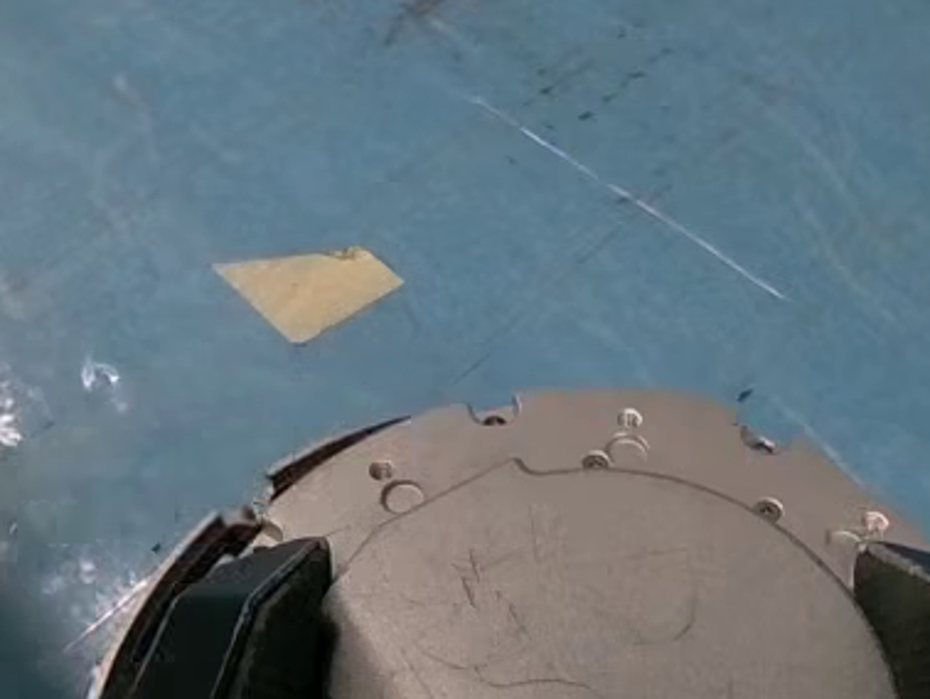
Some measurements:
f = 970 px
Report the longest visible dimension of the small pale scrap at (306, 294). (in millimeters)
28 millimeters.

